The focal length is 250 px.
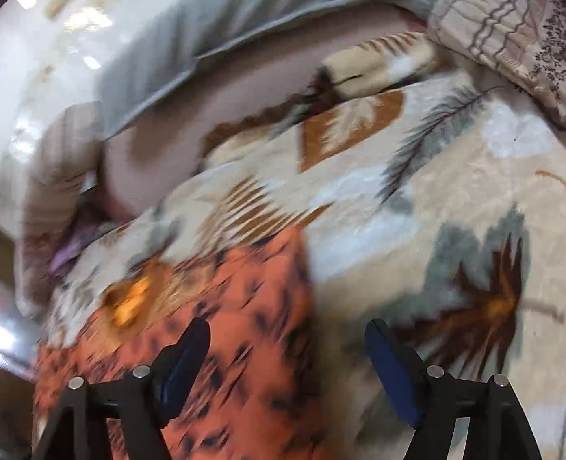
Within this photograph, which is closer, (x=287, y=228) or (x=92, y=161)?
(x=287, y=228)

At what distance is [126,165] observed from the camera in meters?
0.41

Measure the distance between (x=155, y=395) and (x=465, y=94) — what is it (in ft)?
1.18

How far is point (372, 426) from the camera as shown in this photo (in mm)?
101

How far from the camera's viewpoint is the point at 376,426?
10.0 centimetres

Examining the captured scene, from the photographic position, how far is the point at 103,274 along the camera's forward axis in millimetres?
401

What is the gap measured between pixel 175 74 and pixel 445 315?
394mm

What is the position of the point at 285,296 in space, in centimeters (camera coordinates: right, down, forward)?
(0.1, 4.4, 16.2)

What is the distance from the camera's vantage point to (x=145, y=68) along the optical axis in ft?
0.83

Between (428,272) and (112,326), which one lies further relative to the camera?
(112,326)

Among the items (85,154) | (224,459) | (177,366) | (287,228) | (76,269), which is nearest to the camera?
(177,366)

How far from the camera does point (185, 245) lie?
0.30 m

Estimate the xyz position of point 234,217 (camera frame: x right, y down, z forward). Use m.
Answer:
(-0.053, -0.014, 0.274)

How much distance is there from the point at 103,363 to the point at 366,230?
363 millimetres

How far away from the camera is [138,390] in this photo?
57 millimetres

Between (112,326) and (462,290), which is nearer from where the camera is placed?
(462,290)

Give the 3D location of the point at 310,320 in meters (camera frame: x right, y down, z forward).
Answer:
(0.018, 0.058, 0.153)

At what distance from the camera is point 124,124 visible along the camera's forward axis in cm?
30.0

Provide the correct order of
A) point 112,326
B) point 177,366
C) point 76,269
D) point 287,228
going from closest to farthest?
1. point 177,366
2. point 287,228
3. point 112,326
4. point 76,269

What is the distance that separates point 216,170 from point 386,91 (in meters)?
0.26

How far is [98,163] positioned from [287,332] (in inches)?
19.42

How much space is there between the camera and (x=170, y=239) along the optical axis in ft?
1.07

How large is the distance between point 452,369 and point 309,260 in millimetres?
129
